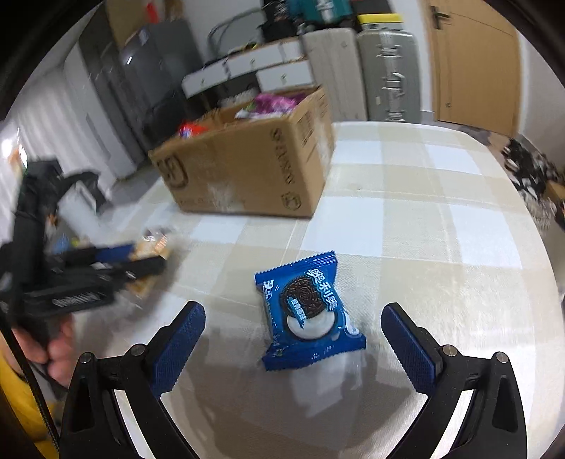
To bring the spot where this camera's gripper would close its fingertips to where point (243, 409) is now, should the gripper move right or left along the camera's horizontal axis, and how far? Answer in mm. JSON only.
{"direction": "left", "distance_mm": 39}

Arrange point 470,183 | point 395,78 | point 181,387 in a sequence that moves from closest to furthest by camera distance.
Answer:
point 181,387
point 470,183
point 395,78

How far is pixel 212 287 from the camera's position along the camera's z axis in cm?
21.6

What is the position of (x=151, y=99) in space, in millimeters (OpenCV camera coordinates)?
(-1561, -1607, 1608)

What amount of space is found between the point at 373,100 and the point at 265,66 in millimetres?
841

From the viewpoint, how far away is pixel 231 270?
22.5 centimetres

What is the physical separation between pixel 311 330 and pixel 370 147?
31.6cm

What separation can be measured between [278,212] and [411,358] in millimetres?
205

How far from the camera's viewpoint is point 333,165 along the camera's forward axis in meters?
0.309

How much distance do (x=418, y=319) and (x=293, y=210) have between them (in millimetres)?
167

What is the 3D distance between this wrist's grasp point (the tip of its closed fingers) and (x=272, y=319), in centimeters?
3.1

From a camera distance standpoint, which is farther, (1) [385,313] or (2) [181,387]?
(2) [181,387]

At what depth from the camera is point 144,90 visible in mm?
1510

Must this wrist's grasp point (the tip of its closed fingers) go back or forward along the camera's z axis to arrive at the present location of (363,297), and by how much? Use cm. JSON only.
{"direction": "forward", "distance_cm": 4.1}

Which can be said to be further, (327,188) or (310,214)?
(327,188)

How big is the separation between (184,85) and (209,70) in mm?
339

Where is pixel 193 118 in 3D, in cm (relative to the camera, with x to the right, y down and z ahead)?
(-101.6, -130.1, 177.8)

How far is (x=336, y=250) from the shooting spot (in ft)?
0.682

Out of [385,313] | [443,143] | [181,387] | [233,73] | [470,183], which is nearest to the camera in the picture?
[385,313]

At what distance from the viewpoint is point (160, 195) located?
0.413m

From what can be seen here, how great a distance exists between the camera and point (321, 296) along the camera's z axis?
153 mm

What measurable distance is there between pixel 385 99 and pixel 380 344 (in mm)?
1609

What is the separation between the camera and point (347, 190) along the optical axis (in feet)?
0.861

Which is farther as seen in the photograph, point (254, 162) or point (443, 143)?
point (443, 143)

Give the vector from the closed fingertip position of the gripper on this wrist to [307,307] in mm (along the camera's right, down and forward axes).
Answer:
(9, 8, 21)

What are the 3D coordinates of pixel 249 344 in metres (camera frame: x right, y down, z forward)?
(-0.036, 0.084, 0.167)

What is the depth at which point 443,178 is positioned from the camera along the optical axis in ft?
0.787
